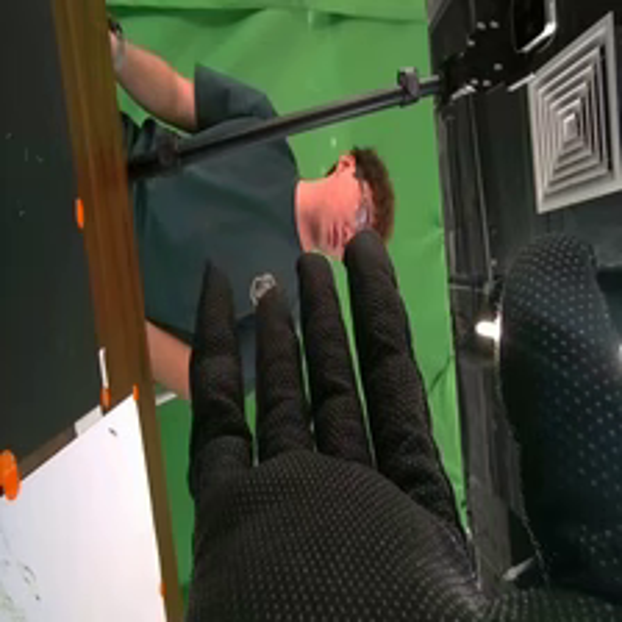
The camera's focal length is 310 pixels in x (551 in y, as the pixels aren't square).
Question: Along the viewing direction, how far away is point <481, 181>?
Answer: Somewhere near 2.33 m.

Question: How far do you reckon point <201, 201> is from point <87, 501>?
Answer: Straight line: 0.58 m.

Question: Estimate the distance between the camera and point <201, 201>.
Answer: The depth is 0.80 m.

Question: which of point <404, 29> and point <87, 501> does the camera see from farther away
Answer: Point <404, 29> is the farther one.

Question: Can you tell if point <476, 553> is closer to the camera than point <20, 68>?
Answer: No.

